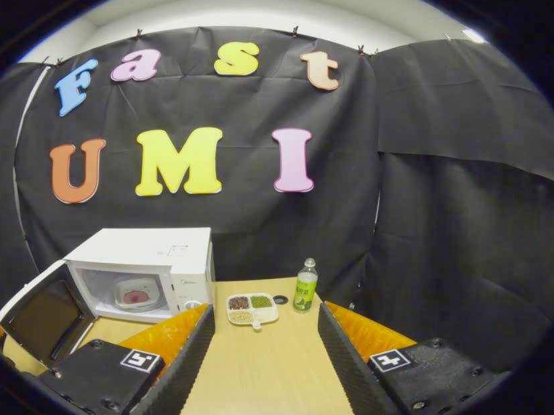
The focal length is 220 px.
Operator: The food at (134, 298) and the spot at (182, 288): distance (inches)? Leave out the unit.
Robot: 10.3
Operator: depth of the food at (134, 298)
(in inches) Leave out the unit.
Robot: 19.3
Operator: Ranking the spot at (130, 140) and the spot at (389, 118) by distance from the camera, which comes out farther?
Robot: spot at (389, 118)
